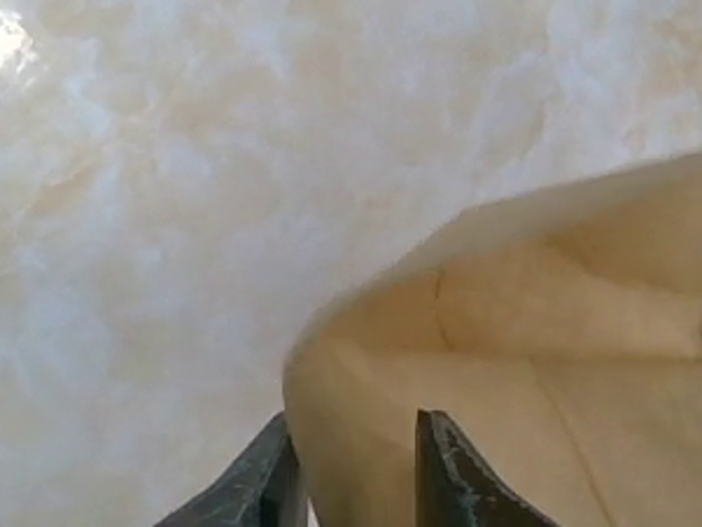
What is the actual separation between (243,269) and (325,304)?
33 mm

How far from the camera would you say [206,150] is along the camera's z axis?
290mm

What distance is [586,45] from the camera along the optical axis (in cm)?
34.5

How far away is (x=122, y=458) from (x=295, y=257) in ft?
0.284

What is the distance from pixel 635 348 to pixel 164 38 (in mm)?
170

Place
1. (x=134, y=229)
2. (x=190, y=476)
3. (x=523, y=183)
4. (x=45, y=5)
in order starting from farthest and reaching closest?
(x=523, y=183), (x=190, y=476), (x=134, y=229), (x=45, y=5)

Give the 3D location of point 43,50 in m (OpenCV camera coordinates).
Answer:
(-0.087, -0.060, 0.264)

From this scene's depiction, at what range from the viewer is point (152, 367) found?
0.971ft

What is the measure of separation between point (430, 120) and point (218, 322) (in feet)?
0.334

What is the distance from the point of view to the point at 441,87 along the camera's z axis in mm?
322

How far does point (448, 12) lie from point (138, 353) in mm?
155

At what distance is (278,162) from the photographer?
0.988 ft

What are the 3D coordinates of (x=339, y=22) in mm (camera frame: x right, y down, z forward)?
(-4, -78, 301)

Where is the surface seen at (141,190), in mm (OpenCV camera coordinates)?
(-64, -22, 283)

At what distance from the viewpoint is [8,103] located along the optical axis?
0.263 m

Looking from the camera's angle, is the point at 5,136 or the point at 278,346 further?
the point at 278,346

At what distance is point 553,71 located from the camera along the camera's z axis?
13.42 inches

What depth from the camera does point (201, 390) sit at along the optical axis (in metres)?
0.305

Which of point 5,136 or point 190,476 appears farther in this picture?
point 190,476

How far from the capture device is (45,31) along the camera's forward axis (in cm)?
26.4

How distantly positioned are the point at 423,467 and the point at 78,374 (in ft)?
0.575

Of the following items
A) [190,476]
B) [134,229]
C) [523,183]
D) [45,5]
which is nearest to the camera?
[45,5]
